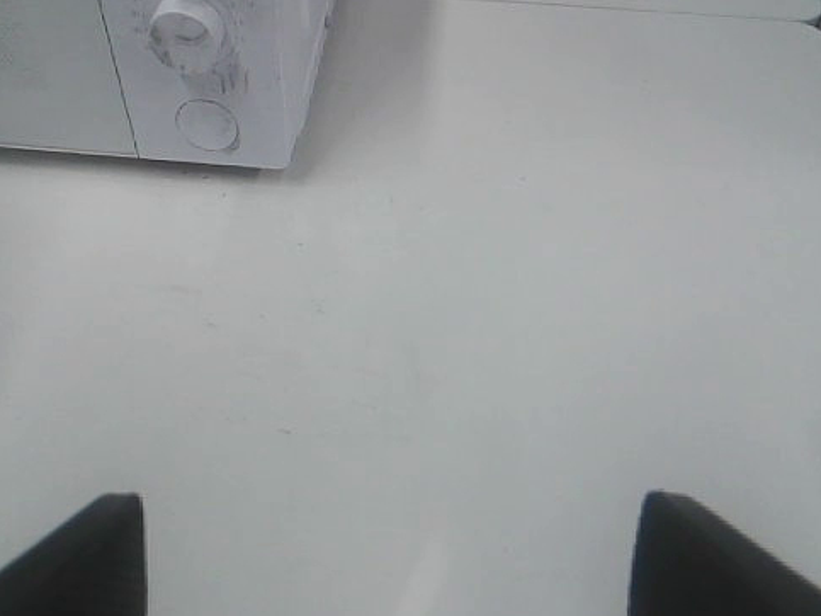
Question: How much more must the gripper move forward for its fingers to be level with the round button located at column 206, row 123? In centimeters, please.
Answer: 40.9 centimeters

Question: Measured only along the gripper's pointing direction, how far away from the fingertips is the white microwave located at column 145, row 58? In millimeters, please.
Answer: 391 millimeters

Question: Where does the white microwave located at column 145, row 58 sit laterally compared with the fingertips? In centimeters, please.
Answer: 12.7 centimeters to the left

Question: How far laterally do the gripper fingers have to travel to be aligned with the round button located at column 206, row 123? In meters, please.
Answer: 0.100 meters to the left

